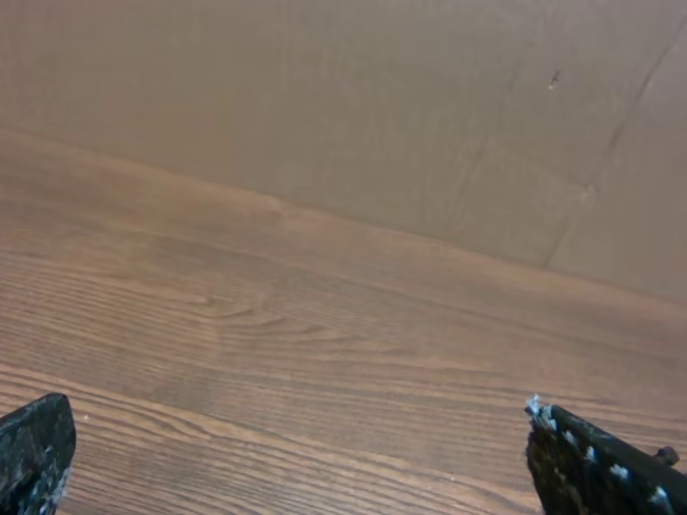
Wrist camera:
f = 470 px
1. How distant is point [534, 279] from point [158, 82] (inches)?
about 21.2 inches
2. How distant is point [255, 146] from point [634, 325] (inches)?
about 20.2 inches
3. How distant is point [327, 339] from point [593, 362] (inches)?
about 10.9 inches
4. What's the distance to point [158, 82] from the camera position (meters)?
about 0.565 meters
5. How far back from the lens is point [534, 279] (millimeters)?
about 614 millimeters
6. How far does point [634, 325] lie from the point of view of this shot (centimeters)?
about 57.4 centimeters
